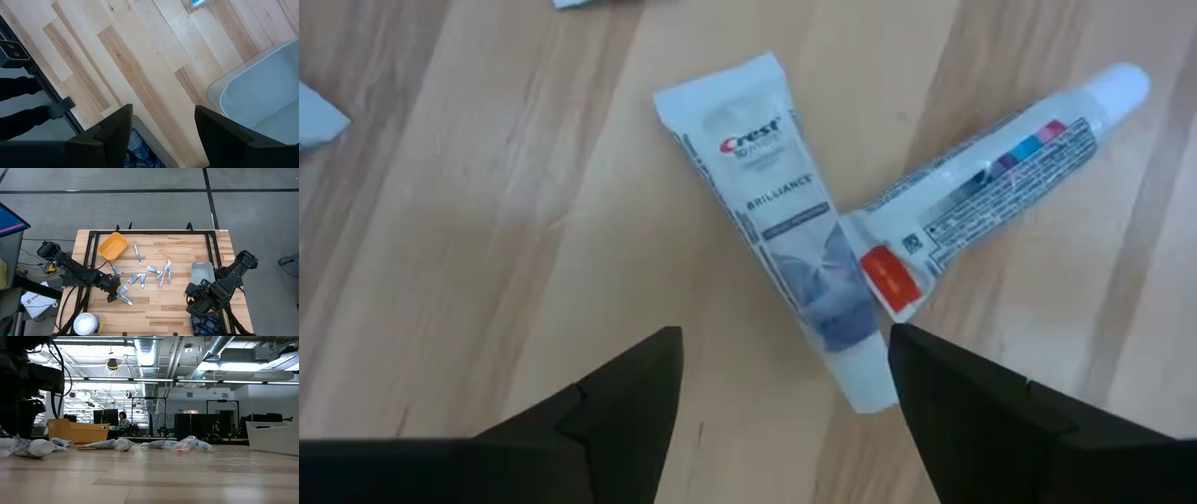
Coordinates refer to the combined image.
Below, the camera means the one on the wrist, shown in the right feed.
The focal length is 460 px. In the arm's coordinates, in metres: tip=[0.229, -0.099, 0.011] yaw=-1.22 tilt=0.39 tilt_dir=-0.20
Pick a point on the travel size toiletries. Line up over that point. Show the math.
Travel size toiletries: at (782, 230)
Going straight down, the gripper lands at: (763, 317)
Offset right in the image ≈ 0.001 m
Offset up in the image ≈ 0.026 m
Image right, in the arm's axes = (cos(yaw), sin(yaw)) = (cos(-1.22), sin(-1.22)) = (0.344, -0.939)
Image up, in the arm's axes = (-sin(yaw), cos(yaw)) = (0.939, 0.344)
Move = offset right · image right + offset up · image up = 0.001 · (0.344, -0.939) + 0.026 · (0.939, 0.344) = (0.025, 0.008) m
Target = tip + move = (0.229, -0.099) + (0.025, 0.008) = (0.254, -0.091) m
Length of the move = √(0.025² + 0.008²) = 0.026 m
Lined up already (within 0.02 m)? 0.026 ≥ 0.02, so no
